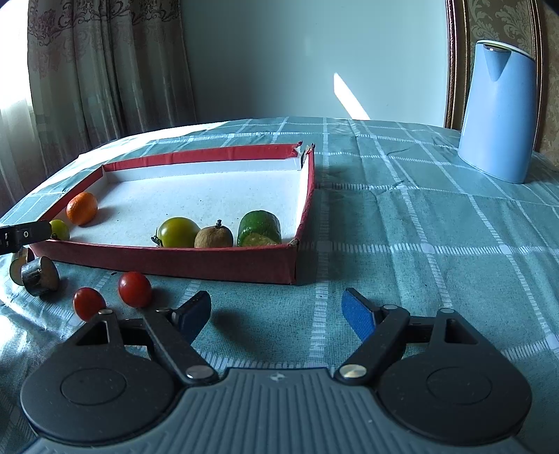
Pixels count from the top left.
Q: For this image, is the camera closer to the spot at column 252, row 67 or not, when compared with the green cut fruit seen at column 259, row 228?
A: no
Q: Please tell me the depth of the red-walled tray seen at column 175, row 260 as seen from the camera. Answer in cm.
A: The red-walled tray seen at column 175, row 260 sits about 17.0 cm away.
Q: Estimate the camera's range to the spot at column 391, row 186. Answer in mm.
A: The spot at column 391, row 186 sits about 275 mm away.
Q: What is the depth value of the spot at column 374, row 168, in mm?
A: It's about 321 mm away.
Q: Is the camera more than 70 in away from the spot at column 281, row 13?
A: no
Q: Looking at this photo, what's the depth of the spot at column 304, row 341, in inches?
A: Approximately 5.5 in.
